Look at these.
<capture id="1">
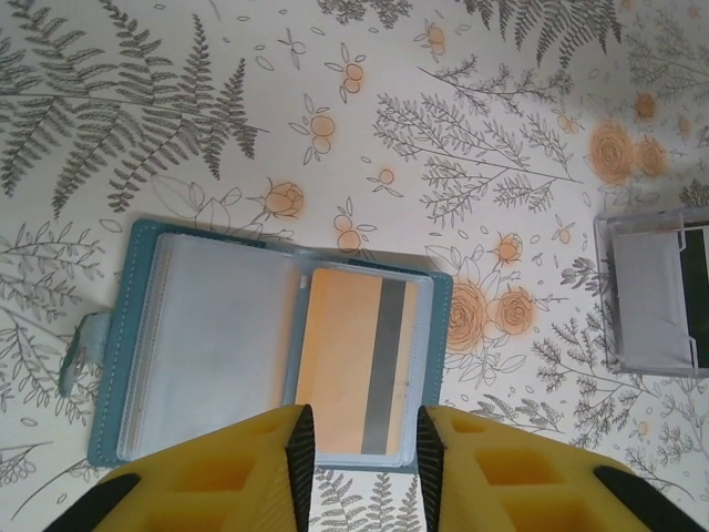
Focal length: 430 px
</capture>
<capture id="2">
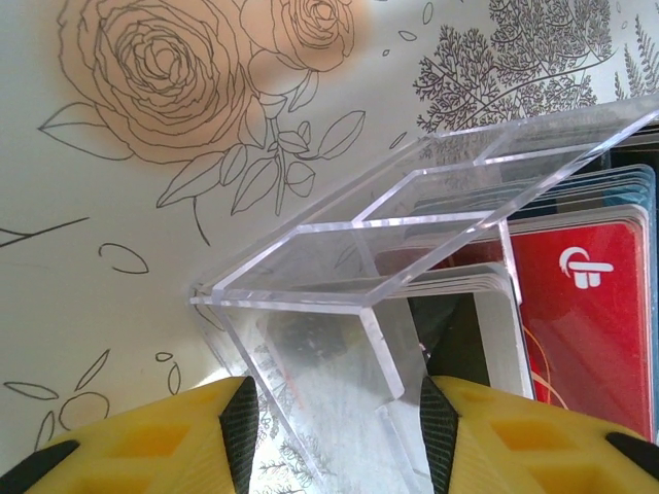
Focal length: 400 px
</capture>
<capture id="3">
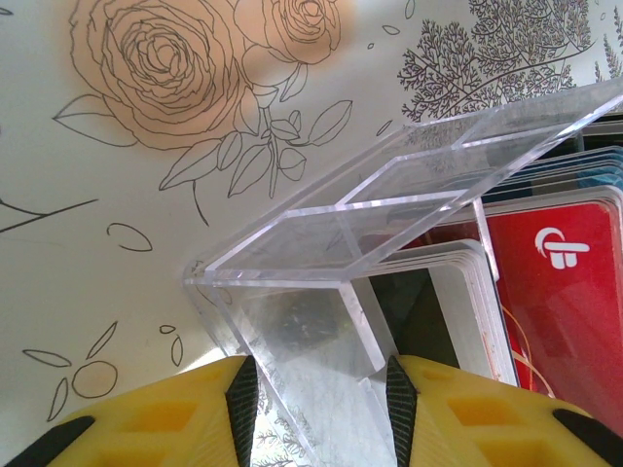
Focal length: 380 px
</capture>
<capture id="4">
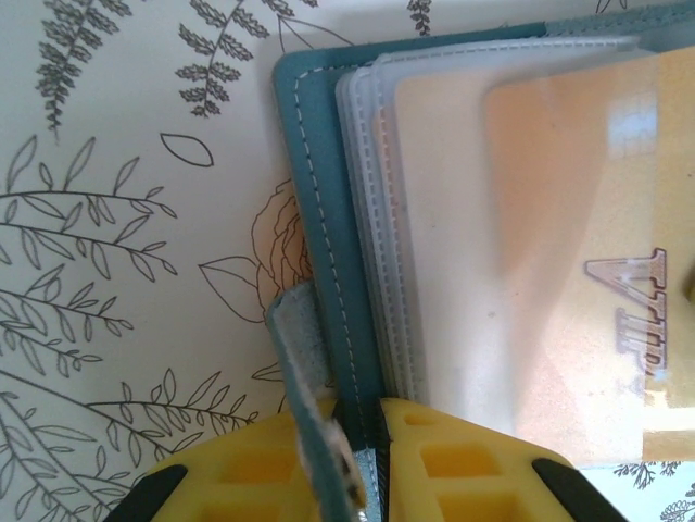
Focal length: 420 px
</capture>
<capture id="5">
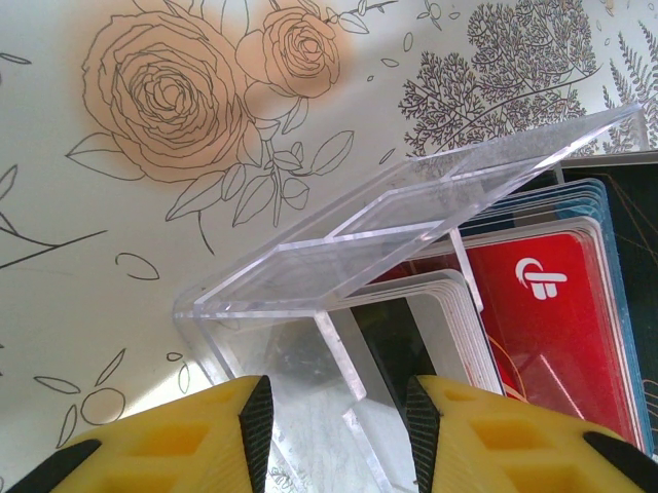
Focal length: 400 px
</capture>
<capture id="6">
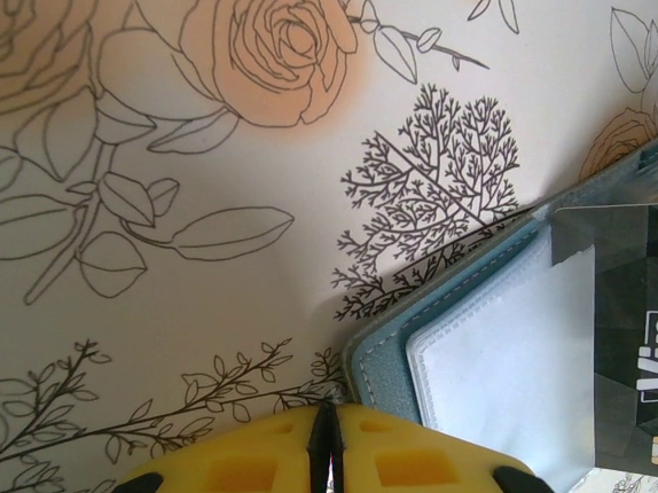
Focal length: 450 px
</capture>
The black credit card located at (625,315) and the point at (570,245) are 2.2 cm apart.
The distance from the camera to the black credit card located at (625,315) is 10.9 cm.
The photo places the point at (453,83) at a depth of 8.8 cm.
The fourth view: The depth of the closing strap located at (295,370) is 8.0 cm.
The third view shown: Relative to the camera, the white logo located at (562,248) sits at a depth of 7.8 cm.
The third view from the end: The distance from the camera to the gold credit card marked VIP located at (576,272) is 8.4 cm.
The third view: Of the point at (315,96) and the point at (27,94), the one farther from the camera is the point at (315,96).
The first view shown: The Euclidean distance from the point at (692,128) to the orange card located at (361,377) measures 33.9 cm.
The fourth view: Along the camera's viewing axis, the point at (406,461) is 6.3 cm out.
